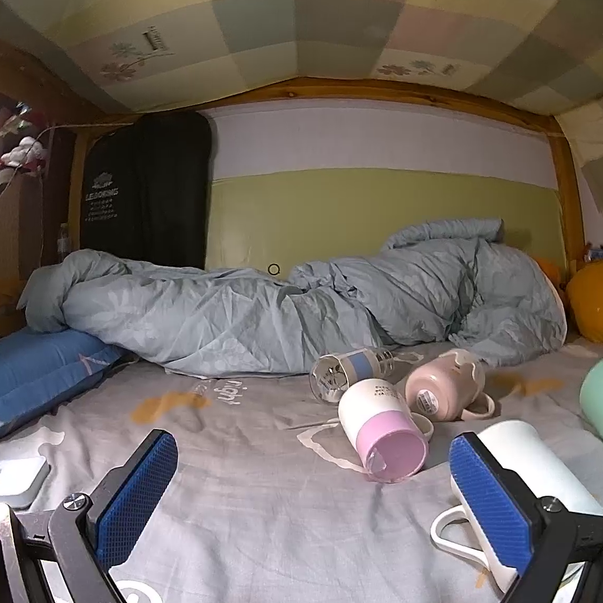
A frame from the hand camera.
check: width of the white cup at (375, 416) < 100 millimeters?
yes
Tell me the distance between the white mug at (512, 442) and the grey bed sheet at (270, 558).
About 184 millimeters, straight-line.
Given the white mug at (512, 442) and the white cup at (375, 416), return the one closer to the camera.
That's the white mug.
